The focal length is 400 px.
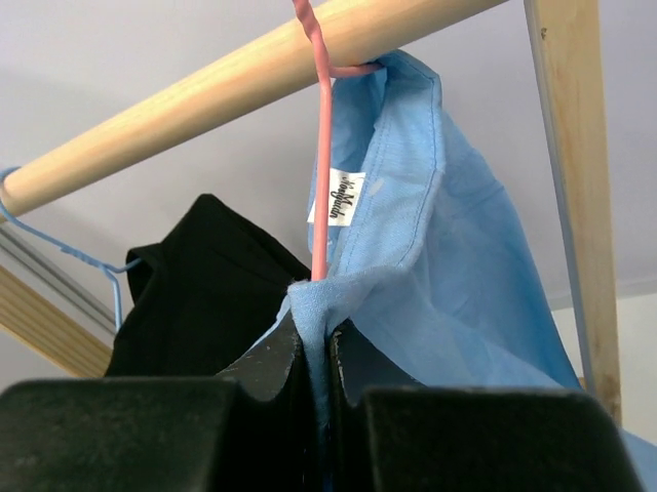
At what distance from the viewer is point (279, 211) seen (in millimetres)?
634

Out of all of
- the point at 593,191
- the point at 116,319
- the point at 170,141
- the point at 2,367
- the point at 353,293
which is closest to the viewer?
the point at 353,293

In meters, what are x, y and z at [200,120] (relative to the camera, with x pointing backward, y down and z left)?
(-0.204, -0.066, 0.065)

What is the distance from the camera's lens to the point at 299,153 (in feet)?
1.835

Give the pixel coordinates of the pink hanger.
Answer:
(321,174)

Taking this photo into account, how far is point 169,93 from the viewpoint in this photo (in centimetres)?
20.3

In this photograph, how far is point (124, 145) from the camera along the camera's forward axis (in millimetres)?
223

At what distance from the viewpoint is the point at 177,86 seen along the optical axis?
7.93 inches

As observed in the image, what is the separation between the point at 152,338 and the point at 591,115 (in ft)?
1.041

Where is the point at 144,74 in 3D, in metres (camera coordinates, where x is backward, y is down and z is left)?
(-0.512, -0.226, 0.237)

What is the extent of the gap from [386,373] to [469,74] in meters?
0.468

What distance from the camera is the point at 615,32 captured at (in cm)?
41.5

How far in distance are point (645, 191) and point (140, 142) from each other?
0.607m

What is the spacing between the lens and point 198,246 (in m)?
0.427

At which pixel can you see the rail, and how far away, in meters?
(186, 103), 0.199 meters

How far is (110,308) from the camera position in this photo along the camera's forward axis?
886 millimetres

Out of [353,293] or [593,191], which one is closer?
[353,293]

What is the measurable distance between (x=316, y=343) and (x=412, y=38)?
130 mm

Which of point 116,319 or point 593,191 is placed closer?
point 593,191
